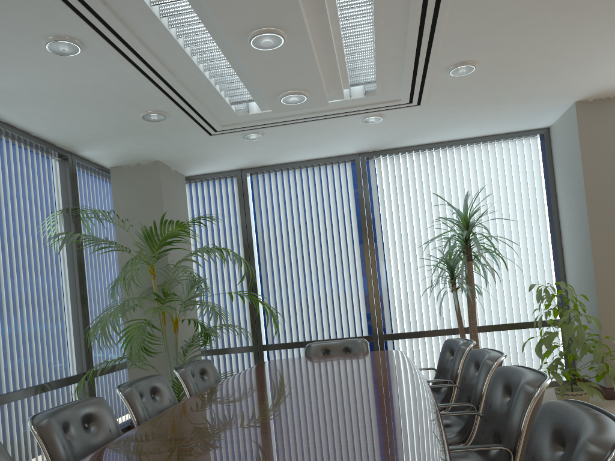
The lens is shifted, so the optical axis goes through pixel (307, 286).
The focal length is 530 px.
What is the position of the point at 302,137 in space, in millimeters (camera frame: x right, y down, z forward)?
(-48, -1610, 5695)

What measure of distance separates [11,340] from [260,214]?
3345 mm

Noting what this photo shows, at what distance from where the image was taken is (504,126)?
19.8ft

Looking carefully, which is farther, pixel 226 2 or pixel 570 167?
pixel 570 167

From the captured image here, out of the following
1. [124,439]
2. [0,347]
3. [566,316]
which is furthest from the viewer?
[566,316]

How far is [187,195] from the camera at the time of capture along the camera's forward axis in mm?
6999

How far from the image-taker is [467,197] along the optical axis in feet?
17.9

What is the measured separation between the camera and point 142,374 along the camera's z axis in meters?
6.03

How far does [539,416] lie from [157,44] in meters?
3.14

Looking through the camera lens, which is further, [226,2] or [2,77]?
[2,77]

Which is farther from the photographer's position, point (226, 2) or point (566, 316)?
point (566, 316)

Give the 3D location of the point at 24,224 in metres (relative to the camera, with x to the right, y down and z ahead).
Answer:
(-2.59, -0.57, 4.85)

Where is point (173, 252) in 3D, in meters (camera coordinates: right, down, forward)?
(-1.57, -0.40, 6.18)

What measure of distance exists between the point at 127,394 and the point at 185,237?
3.54 m

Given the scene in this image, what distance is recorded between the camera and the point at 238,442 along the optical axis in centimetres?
211

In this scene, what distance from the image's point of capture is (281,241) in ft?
22.2

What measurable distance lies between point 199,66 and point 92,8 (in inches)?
38.0

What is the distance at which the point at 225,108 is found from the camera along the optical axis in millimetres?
4662

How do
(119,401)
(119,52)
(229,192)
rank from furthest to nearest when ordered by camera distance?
1. (229,192)
2. (119,401)
3. (119,52)

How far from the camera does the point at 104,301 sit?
6.00m

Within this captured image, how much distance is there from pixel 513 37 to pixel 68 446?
3919 mm

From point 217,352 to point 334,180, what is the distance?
8.75 feet

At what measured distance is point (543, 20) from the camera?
3.64 meters
